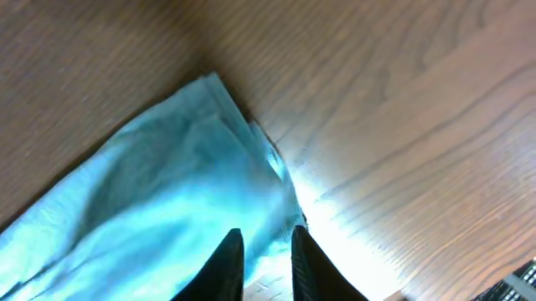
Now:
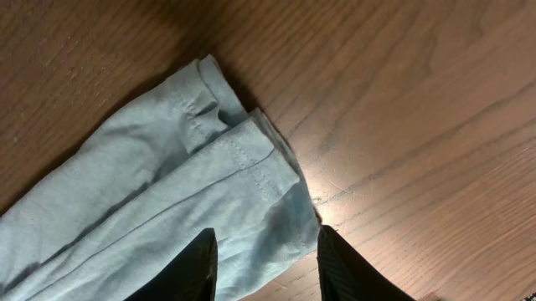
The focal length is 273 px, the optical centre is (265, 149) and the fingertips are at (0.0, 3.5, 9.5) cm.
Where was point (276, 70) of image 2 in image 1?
[258, 96]
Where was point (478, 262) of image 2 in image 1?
[436, 262]
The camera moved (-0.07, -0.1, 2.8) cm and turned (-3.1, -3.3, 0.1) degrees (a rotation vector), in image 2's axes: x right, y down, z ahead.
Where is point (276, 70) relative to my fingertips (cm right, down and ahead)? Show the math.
Same point in image 1: (258, 96)
Lens distortion: small, but there's too little parallax to triangulate reliably
Depth ≈ 15.3 cm
Right of the camera = (x - centre x) · depth / focal length = (276 - 265) · 15.3 / 273 = 0.6 cm
Down from the camera = (y - centre y) · depth / focal length = (70 - 149) · 15.3 / 273 = -4.4 cm
From the fingertips = (right, down, depth) - fingertips = (0.6, -4.4, 15.3) - (0.0, 3.5, 9.5) = (0.6, -7.9, 5.8) cm
If I closed now, would that point be between the fingertips? no
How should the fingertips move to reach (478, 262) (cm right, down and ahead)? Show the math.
Same point in image 1: (436, 262)
Lens distortion: small
With the camera's turn undone = (436, 262) rotated by (3.1, 3.3, -0.1) degrees = (455, 249)
Shift in x = 455 - 478 = -23 px
Pixels from centre = 455 - 265 = 190 px
Depth = (focal length · move right - pixels from centre · move ahead) / shift = (273 · (-0.07) - 190 · 2.8) / (-23) = (-19.11 - 532) / (-23) = -551.11 / (-23) = 24.0 cm
Right of the camera ≈ 19.0 cm
Down from the camera ≈ 10.2 cm
From the fingertips = (right, down, depth) - fingertips = (19.0, 10.2, 24.0) - (0.0, 3.5, 9.5) = (19.0, 6.7, 14.5) cm
If I closed now, would that point be between the fingertips? no
